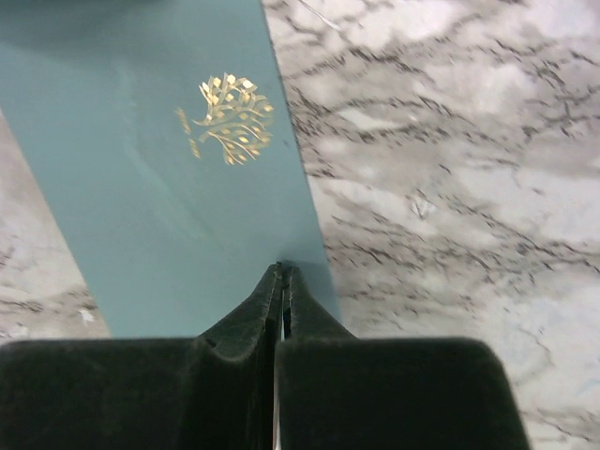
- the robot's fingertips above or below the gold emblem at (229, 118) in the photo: below
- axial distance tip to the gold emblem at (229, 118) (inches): 1.4
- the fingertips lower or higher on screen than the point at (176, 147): lower
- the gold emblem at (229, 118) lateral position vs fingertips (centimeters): left 2.1
